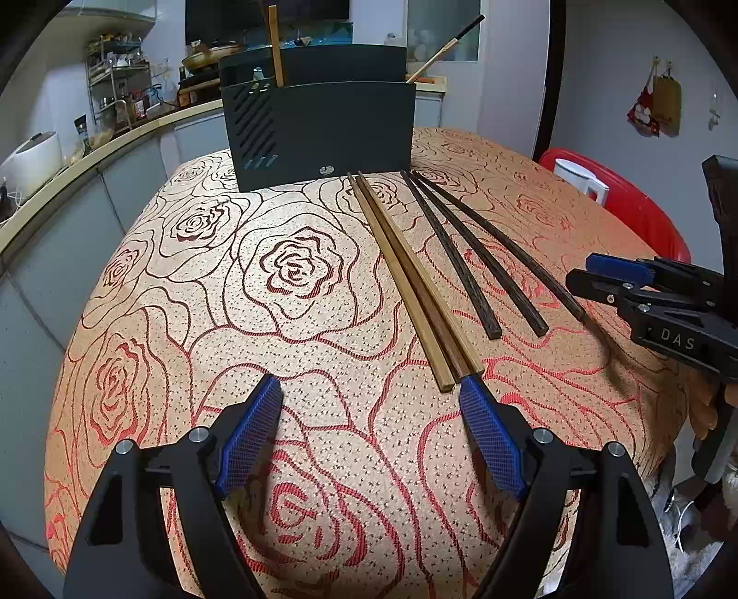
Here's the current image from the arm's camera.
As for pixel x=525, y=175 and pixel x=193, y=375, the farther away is pixel x=525, y=175.
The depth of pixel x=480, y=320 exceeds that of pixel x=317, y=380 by 0.026 m.
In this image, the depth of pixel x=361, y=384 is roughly 0.127 m.
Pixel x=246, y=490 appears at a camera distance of 0.089 m.
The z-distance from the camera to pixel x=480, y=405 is 0.096 m.
